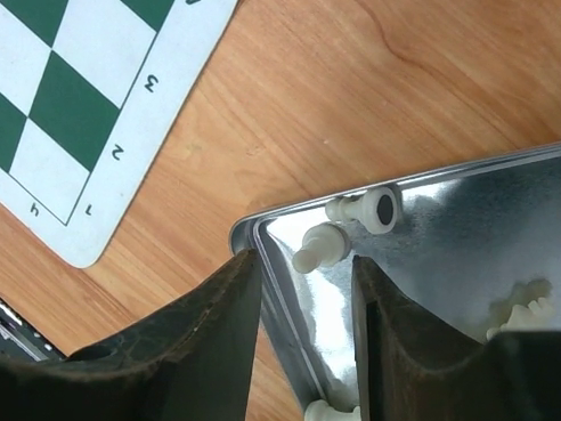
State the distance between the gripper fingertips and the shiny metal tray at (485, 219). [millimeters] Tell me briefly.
The shiny metal tray at (485, 219) is located 60 mm from the end effector's fingertips.
